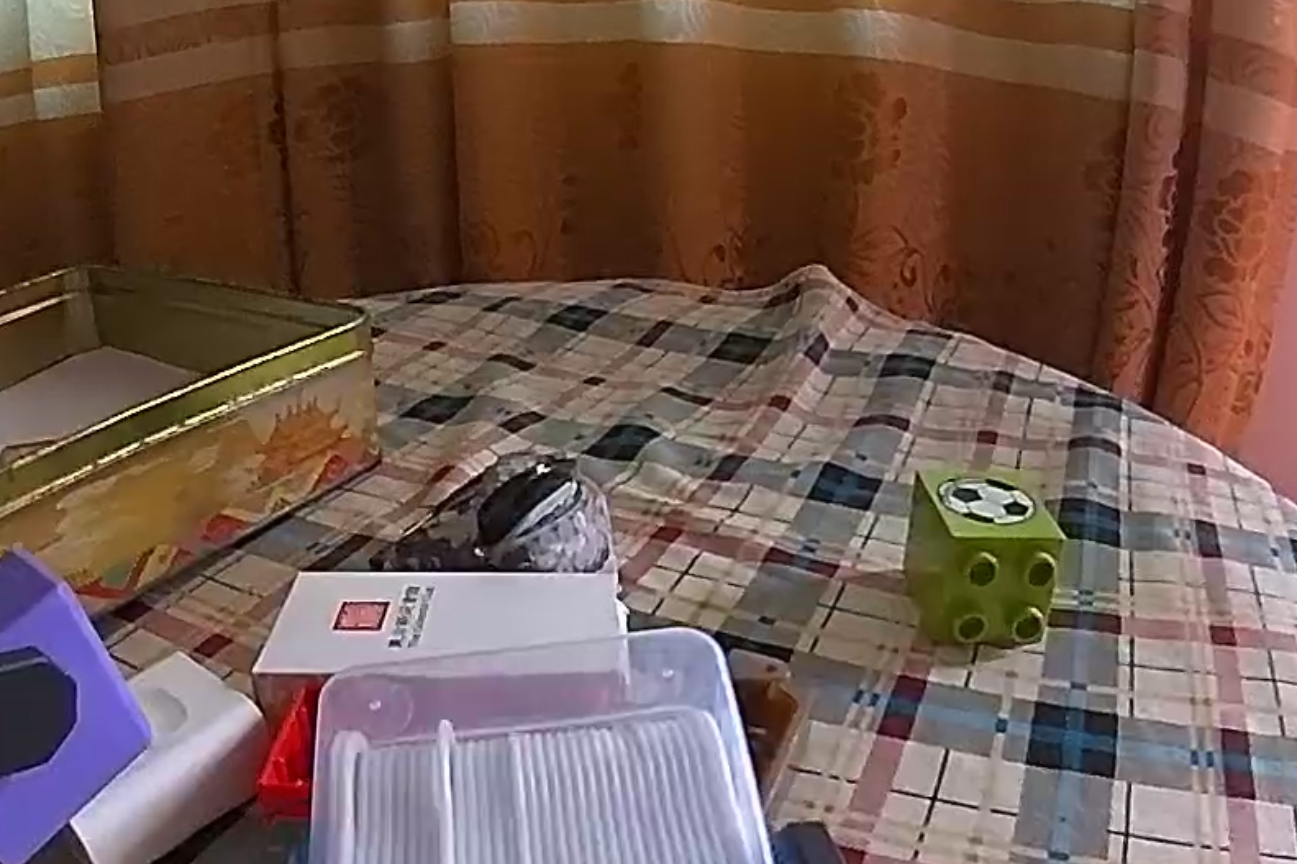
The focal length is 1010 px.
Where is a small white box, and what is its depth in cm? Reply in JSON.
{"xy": [345, 618], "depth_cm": 21.6}
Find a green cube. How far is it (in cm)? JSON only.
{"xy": [982, 538], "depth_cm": 22.6}
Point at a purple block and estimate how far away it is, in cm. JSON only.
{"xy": [17, 604], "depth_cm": 13.9}
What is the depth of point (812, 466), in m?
0.328
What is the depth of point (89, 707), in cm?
14.7
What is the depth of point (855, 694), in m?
0.225
